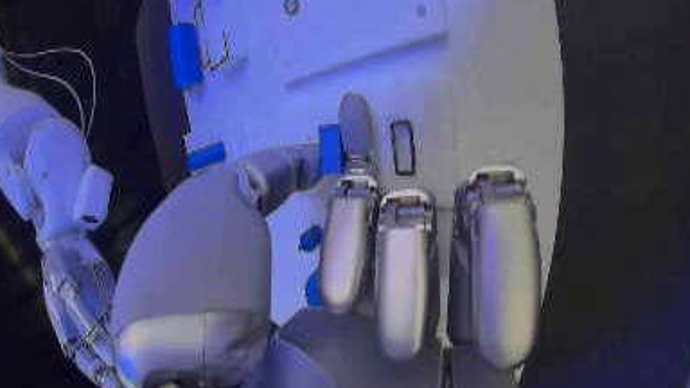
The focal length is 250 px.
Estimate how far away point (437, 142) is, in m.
0.108
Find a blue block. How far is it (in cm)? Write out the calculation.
Position in the image: (182, 35)
Edge pixels: (181, 23), (188, 87)
Apparent span = sqrt((188 - 181)**2 + (87 - 23)**2) = 64 px
Real span ~ 6.0 cm
Depth = focal length * real span / apparent span = 250 * 6.0 / 64 = 23.4 cm
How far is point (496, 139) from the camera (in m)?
0.092
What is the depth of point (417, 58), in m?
0.108
